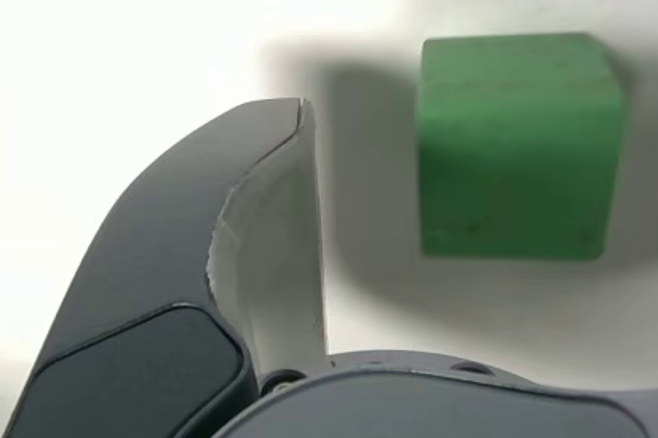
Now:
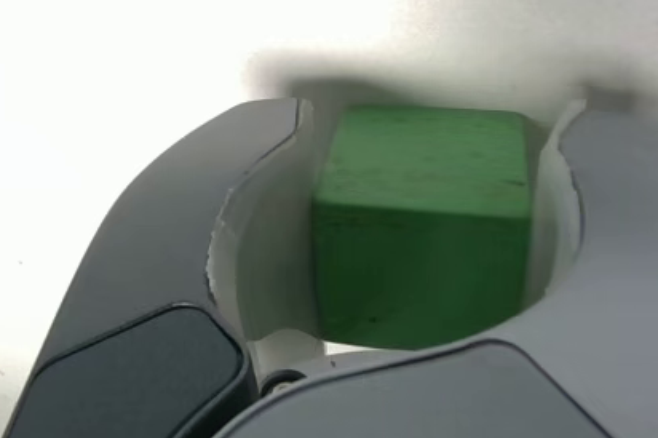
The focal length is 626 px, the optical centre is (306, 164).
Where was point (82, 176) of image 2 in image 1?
[119, 123]
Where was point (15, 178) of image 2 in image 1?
[52, 129]
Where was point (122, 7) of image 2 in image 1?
out of view
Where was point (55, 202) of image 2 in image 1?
[91, 152]
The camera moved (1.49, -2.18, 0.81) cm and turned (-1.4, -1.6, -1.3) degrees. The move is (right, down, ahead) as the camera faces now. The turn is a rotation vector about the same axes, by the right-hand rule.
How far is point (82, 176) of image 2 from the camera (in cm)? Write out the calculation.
In image 1: (119, 123)
Lens distortion: small
Corrected for the turn = (119, 123) rotated by (1.4, 1.6, 1.3) degrees = (139, 104)
Shift in y = 104 − 176 = -72 px
Pixels from centre = 104 − 164 = -60 px
Depth = (focal length × move down − pixels from centre × move ahead) / shift = (626 × (-2.18) − (-60) × 0.81) / (-72) = (-1364.68 − (-48.6)) / (-72) = -1316.08 / (-72) = 18.3 cm
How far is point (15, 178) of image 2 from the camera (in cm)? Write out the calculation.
In image 1: (52, 129)
Lens distortion: small
Corrected for the turn = (52, 129) rotated by (1.4, 1.6, 1.3) degrees = (73, 109)
Shift in y = 109 − 178 = -69 px
Pixels from centre = 109 − 164 = -55 px
Depth = (focal length × move down − pixels from centre × move ahead) / shift = (626 × (-2.18) − (-55) × 0.81) / (-69) = (-1364.68 − (-44.55)) / (-69) = -1320.13 / (-69) = 19.1 cm
